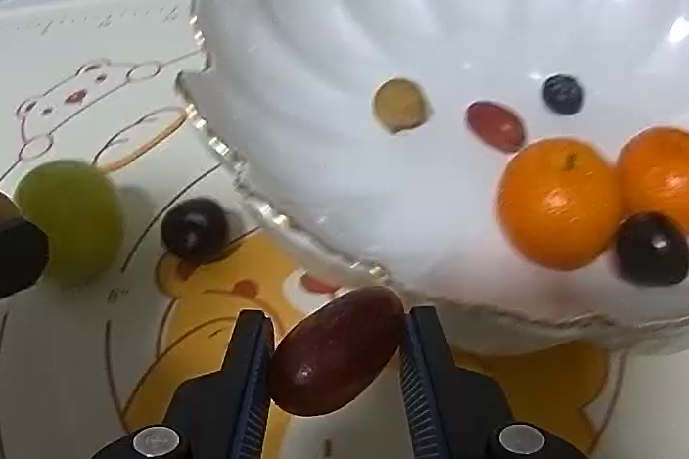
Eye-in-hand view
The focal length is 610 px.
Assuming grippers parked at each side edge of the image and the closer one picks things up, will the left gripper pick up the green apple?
yes
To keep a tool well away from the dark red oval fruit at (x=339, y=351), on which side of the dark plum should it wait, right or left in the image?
left
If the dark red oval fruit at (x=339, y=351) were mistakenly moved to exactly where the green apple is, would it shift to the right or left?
left
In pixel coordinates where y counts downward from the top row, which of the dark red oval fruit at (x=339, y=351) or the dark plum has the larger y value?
the dark red oval fruit
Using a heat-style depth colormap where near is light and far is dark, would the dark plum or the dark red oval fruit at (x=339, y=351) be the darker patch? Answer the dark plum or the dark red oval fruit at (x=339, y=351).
the dark plum
